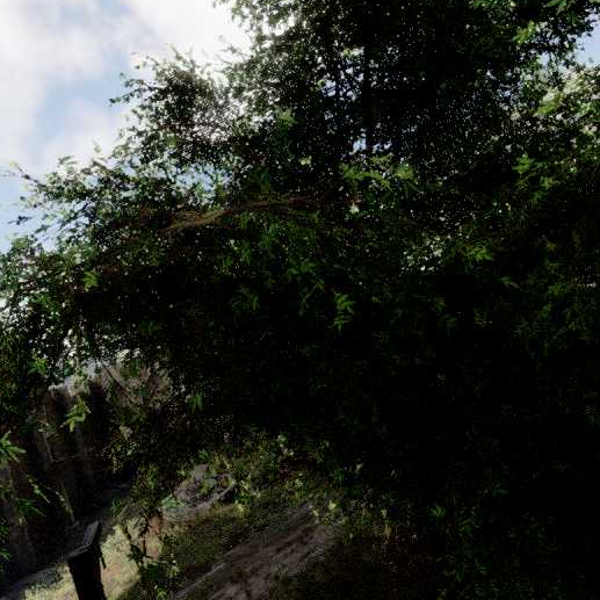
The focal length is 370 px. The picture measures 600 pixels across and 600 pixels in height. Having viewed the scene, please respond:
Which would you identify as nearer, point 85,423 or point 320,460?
point 320,460

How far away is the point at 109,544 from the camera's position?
16.5 meters

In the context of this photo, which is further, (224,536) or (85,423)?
(85,423)

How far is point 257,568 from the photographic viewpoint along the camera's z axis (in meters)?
12.5

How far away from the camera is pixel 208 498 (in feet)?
62.2

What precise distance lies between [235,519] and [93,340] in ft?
58.3

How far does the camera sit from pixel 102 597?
5824 mm

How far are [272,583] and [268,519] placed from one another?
3987 mm

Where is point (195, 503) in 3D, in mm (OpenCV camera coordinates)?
(-5413, 10636, 18851)

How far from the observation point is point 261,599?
35.9 feet

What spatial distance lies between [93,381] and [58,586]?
769 inches

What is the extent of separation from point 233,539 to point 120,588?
4.47m

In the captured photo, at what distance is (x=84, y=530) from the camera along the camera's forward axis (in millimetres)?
21189

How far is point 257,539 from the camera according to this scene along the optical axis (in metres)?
14.3

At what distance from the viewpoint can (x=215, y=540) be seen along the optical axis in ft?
49.8

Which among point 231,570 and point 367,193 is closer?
point 367,193

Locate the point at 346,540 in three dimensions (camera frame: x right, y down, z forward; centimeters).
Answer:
(166, 853, 1261)

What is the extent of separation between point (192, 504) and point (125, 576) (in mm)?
4764

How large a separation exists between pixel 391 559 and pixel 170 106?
13337mm

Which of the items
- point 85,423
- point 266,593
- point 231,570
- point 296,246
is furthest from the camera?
point 85,423

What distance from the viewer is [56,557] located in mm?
18953

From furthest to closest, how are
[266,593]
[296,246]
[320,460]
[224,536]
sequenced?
[224,536], [266,593], [320,460], [296,246]

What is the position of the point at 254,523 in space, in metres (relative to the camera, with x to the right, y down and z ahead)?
(-1.91, 9.62, 15.37)
